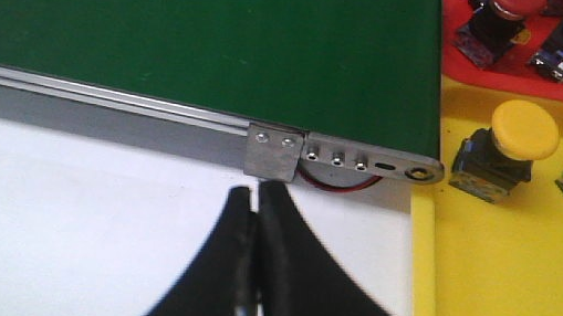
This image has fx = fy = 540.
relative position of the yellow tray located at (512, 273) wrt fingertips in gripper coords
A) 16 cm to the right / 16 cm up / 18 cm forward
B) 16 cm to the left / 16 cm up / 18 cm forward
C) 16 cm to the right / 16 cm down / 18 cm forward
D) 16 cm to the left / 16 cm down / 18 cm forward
C)
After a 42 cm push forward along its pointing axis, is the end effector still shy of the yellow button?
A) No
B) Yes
A)
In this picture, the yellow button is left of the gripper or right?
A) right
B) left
A)
